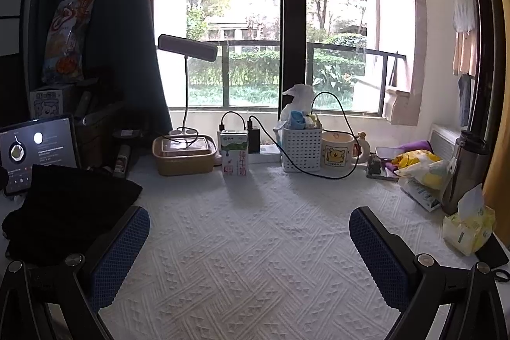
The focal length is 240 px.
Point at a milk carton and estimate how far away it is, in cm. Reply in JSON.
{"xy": [236, 157], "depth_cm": 57.1}
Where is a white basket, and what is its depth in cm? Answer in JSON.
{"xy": [300, 149], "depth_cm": 57.6}
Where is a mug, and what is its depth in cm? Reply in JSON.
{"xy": [339, 155], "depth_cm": 57.6}
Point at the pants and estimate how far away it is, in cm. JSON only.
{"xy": [69, 212], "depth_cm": 31.6}
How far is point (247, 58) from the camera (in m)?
2.037
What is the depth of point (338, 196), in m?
0.481
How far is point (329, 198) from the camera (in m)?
0.476
